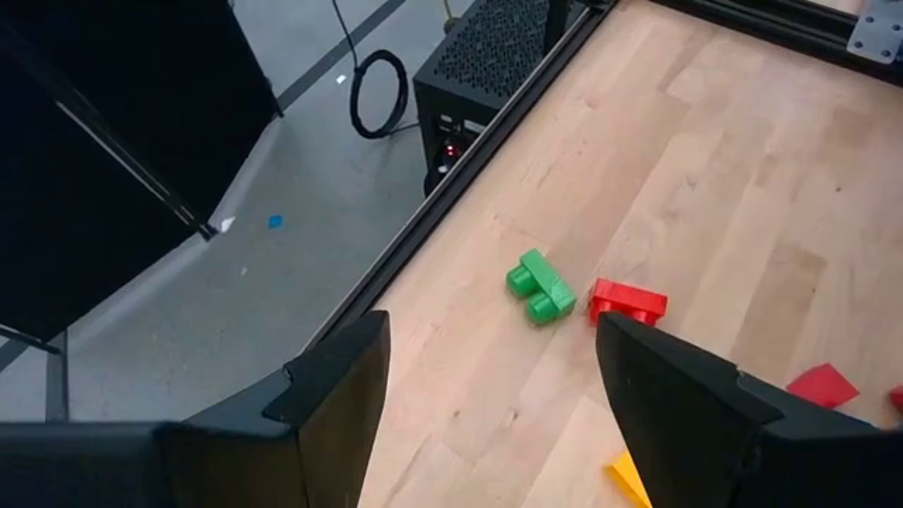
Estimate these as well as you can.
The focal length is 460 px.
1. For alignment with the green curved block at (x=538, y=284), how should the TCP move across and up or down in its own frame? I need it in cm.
6.5 centimetres to the right / 11.1 centimetres down
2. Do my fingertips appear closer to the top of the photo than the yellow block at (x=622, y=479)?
Yes
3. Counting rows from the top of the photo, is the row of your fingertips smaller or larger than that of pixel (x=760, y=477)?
Smaller
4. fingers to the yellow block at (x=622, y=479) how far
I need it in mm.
Around 316 millimetres
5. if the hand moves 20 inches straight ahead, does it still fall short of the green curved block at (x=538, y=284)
No
